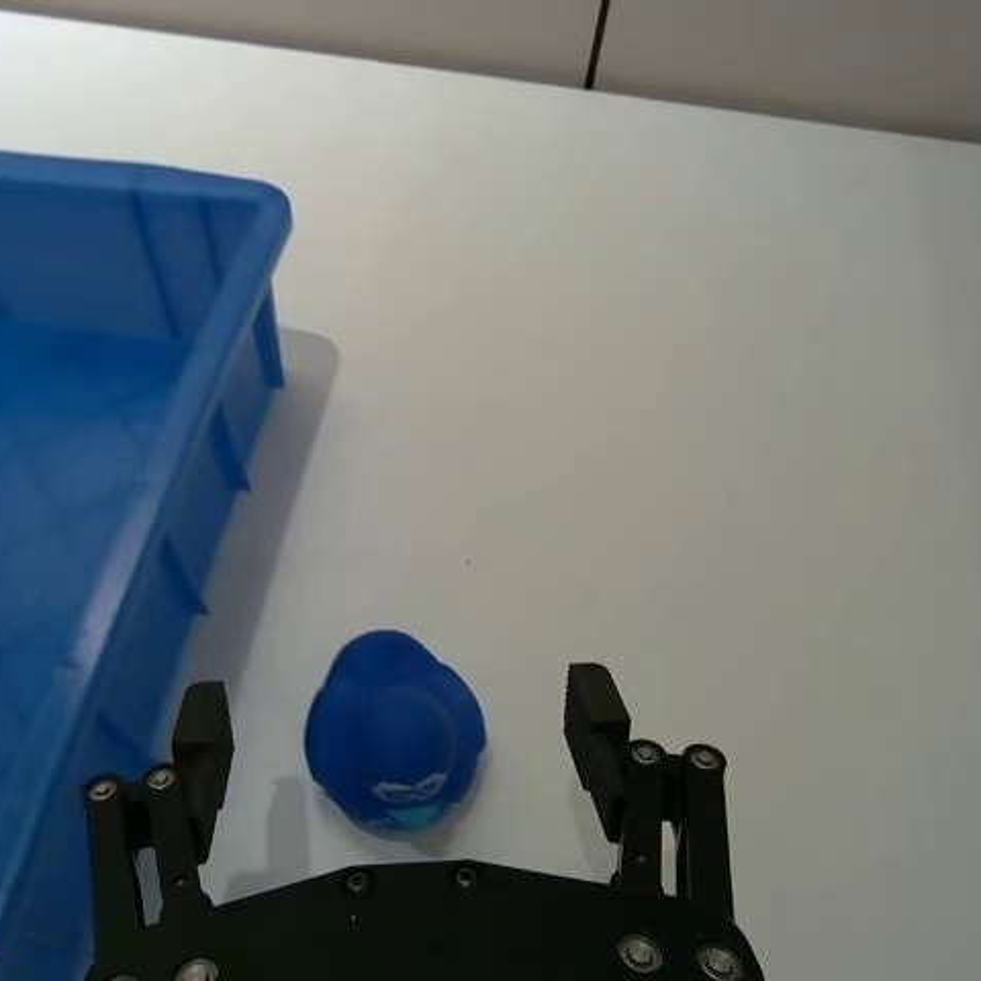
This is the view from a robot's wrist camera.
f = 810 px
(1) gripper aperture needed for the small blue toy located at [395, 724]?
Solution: I'd estimate 4.7 cm.
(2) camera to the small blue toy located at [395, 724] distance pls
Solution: Approximately 18.9 cm.
